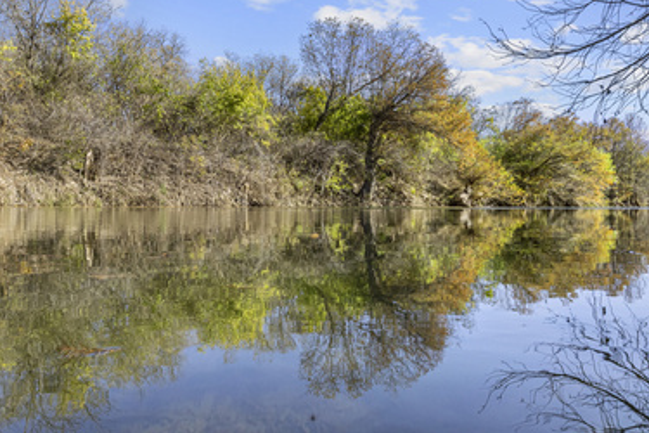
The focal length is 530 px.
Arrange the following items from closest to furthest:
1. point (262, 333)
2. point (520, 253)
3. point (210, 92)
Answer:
point (262, 333)
point (520, 253)
point (210, 92)

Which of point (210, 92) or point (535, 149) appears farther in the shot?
point (535, 149)

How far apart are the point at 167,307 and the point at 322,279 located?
1.70 meters

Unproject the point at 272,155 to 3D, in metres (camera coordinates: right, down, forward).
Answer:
(-2.48, -2.95, 25.19)

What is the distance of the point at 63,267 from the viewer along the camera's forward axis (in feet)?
17.0

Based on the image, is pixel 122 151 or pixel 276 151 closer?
pixel 122 151

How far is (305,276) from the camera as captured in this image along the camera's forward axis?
5.15 m

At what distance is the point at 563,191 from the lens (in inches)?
1480

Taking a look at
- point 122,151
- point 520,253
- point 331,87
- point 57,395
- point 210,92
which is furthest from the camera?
point 331,87

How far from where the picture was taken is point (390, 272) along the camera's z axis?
545 cm

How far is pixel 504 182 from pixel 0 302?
113 feet

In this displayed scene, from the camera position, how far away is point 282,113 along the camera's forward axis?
103 ft

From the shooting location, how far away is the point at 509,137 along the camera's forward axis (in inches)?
1511

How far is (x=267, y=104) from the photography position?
2515cm

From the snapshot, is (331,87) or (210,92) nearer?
(210,92)

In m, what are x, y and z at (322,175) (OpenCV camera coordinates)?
(-0.10, -2.10, 27.01)

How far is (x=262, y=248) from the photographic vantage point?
7.45m

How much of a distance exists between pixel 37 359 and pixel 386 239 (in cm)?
715

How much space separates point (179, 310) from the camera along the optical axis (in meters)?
3.56

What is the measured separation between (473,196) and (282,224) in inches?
891

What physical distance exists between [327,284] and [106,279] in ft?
6.30

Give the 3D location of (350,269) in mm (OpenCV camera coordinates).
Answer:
(273, 555, 5652)

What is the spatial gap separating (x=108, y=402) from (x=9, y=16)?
24.7m
